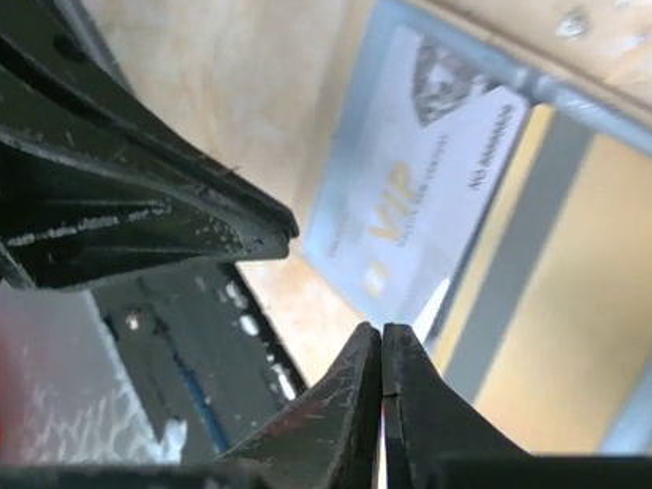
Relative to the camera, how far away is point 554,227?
6.78 inches

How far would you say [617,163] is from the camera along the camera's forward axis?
156 millimetres

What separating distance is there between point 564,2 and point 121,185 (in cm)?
13.0

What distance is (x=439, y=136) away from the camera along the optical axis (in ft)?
0.659

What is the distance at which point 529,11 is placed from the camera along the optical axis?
17.7 centimetres

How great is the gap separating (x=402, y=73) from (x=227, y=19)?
0.114 meters

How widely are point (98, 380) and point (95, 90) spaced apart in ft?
0.894

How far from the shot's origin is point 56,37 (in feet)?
0.637

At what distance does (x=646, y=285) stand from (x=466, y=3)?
95 mm

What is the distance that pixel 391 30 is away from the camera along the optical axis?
21.6 centimetres

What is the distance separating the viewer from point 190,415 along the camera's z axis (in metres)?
0.335

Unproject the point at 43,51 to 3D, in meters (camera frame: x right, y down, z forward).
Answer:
(-0.074, -0.051, 0.189)

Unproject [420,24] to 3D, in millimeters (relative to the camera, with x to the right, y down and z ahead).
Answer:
(29, -67, 206)

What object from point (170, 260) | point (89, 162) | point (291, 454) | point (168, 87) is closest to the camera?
point (291, 454)

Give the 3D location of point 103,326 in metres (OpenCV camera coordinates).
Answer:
(-0.128, 0.048, 0.415)

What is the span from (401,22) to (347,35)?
1.06 inches

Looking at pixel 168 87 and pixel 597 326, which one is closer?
pixel 597 326

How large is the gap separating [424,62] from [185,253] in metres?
0.093

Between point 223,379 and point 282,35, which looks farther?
point 223,379

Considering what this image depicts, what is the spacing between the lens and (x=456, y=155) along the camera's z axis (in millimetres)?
196

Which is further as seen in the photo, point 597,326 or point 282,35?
point 282,35

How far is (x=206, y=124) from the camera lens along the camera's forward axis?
315 mm

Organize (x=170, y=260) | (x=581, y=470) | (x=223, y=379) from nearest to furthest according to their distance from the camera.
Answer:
(x=581, y=470) → (x=170, y=260) → (x=223, y=379)
